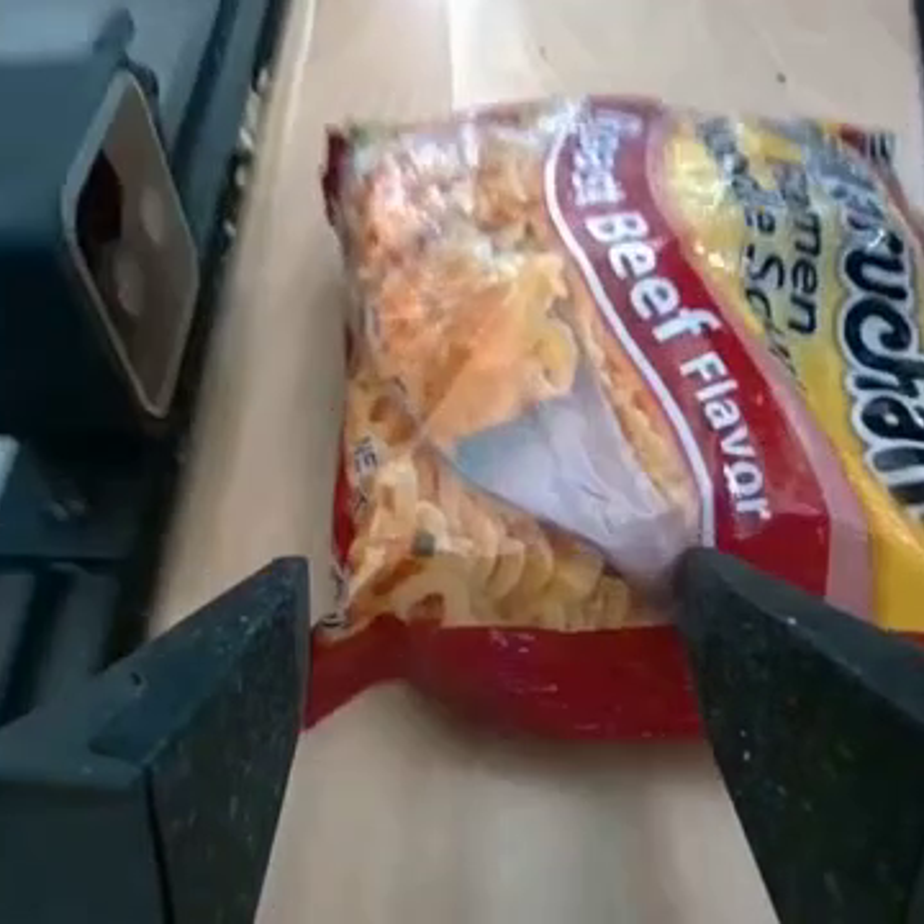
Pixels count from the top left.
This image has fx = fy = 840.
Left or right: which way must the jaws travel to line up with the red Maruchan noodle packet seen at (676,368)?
Right
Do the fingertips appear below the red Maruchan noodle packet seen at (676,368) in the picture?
Yes
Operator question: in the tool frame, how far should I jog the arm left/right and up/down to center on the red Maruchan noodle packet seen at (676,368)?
2.5 cm to the right; 2.8 cm up
